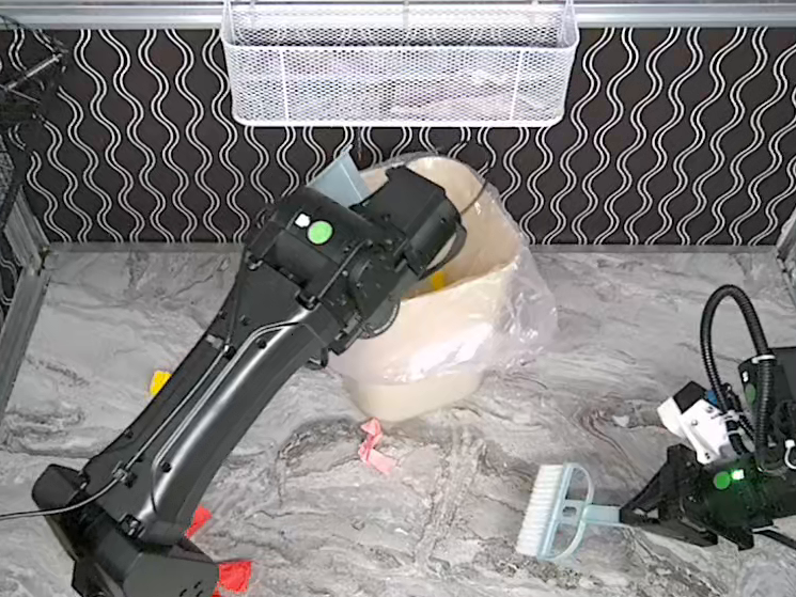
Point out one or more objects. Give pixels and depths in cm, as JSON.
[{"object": "pink paper scrap near bin", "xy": [378, 460], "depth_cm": 98.5}]
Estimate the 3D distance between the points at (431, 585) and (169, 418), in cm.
51.6
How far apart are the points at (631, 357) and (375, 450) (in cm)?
39.0
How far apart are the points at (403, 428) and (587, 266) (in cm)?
40.8
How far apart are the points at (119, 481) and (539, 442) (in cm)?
65.5
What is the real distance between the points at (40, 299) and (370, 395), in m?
0.534
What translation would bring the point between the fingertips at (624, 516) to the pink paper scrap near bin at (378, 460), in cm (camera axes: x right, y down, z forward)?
-23.6, -2.0, 21.4
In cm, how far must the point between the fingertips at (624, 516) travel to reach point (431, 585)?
24.5
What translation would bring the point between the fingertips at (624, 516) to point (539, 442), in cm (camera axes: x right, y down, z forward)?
-3.1, -3.7, 24.8
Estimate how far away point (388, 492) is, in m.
0.976
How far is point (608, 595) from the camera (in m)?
0.896
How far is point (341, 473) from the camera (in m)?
0.990
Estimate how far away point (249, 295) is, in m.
0.500
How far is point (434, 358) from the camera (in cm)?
88.1
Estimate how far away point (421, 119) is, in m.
0.931
